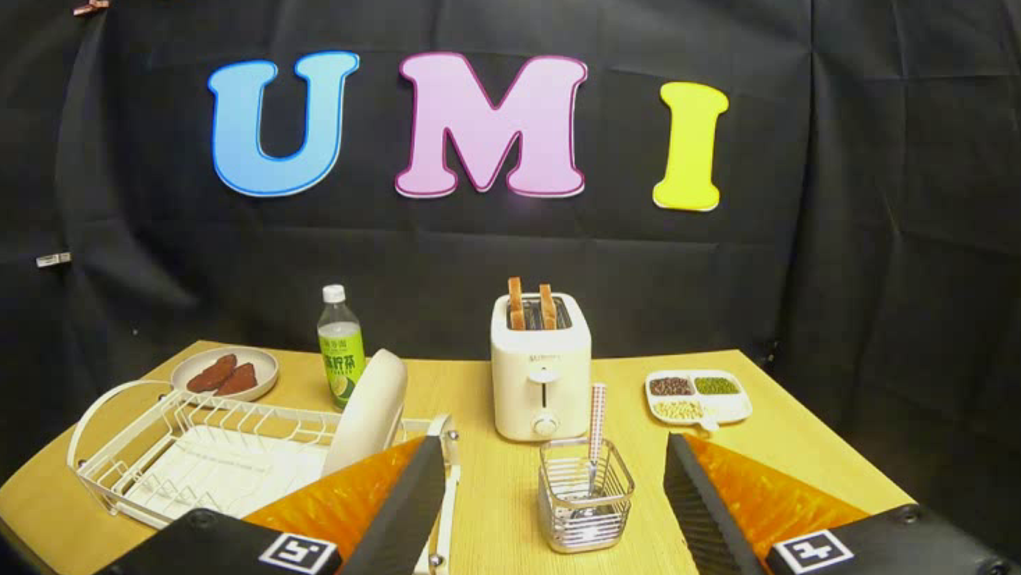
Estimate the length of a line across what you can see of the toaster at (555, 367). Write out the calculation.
True span ~ 11.4 cm
Opposite edges: (491, 369), (590, 366)
Span in pixels = sqrt((590 - 491)**2 + (369 - 366)**2) = 99 px
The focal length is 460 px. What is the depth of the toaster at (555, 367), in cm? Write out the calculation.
Depth = focal length * true span / span in pixels = 460 * 11.4 / 99 = 53.0 cm
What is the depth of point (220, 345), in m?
0.72
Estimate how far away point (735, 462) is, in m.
0.12
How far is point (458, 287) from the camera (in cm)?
83.1
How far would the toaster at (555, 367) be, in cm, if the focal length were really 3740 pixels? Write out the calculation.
Depth = focal length * true span / span in pixels = 3740 * 11.4 / 99 = 430.7 cm
